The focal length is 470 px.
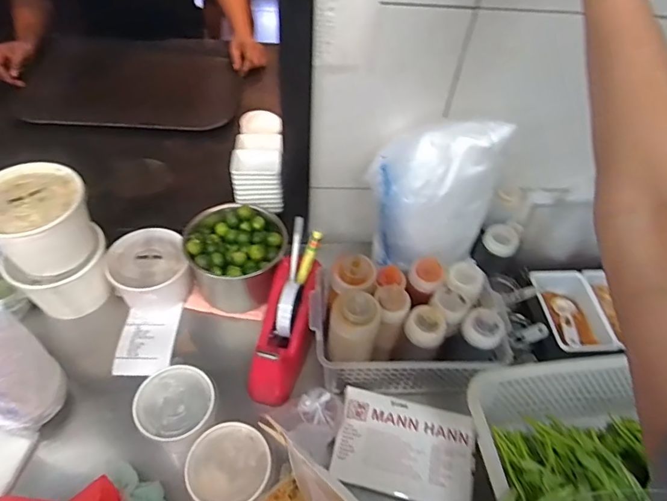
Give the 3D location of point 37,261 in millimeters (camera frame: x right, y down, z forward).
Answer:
(-425, 16, 671)

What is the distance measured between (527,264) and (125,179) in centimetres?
73.8

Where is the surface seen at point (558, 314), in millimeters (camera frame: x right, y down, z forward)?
(346, 99, 720)

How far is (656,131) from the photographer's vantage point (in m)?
0.299

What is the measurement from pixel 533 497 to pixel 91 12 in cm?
138.3

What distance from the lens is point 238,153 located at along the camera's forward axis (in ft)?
2.593

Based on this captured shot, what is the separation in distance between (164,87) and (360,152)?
58.5cm

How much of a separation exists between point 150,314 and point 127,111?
0.541 m

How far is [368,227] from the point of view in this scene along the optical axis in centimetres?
80.5

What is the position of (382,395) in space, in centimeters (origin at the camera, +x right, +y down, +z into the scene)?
(6.8, 20.1, 65.0)

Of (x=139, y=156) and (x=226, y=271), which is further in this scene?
(x=139, y=156)

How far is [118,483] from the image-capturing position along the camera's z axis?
56.2 centimetres

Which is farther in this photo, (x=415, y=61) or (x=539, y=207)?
(x=539, y=207)

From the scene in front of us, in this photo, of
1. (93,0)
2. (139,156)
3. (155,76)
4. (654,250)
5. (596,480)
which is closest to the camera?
(654,250)

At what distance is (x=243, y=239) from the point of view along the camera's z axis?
0.744 metres

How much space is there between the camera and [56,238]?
2.252 ft

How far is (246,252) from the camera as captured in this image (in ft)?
2.357

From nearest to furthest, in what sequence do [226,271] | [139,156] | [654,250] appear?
1. [654,250]
2. [226,271]
3. [139,156]

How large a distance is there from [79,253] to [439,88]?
1.920 feet

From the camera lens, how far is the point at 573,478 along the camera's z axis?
0.503 m

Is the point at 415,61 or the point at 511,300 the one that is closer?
the point at 415,61

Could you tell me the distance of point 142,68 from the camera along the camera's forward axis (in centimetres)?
103.6

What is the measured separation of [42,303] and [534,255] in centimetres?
77.0
